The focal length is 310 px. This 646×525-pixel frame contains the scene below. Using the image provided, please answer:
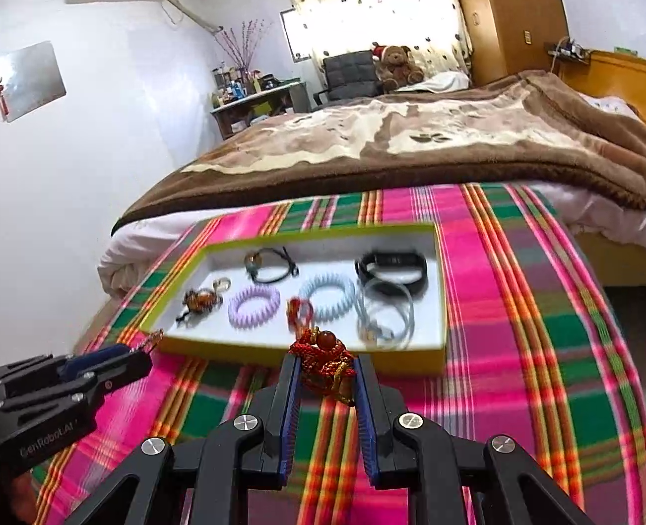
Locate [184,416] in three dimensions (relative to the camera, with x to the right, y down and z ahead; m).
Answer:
(-0.114, 0.123, 0.208)

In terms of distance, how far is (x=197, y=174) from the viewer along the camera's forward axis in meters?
0.880

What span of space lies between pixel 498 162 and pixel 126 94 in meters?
2.002

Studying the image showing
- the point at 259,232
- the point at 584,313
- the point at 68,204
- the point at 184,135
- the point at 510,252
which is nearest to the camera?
the point at 584,313

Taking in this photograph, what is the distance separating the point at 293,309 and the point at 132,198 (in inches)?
68.50

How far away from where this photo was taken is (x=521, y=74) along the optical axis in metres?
1.262

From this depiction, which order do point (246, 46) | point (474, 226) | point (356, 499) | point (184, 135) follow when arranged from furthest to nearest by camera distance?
point (246, 46) → point (184, 135) → point (474, 226) → point (356, 499)

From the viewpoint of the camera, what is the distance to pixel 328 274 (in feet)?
0.964

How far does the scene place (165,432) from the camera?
0.196m

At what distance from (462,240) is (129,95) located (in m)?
2.052

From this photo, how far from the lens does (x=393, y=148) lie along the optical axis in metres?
0.818

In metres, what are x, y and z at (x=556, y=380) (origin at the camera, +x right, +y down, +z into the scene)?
(0.161, 0.077, 0.153)

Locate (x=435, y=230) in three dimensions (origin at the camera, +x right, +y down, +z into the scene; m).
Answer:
(0.105, -0.031, 0.272)

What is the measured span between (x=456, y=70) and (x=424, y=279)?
2565 millimetres

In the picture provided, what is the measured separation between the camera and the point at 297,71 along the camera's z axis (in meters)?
2.358

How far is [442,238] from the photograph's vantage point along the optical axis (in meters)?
0.313

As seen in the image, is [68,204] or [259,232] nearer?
[259,232]

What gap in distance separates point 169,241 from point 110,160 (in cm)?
121.5

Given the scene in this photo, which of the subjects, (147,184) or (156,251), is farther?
(147,184)

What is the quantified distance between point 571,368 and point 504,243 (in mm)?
157

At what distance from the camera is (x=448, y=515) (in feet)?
0.133

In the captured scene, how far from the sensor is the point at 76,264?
1.147 meters

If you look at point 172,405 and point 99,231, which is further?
point 99,231
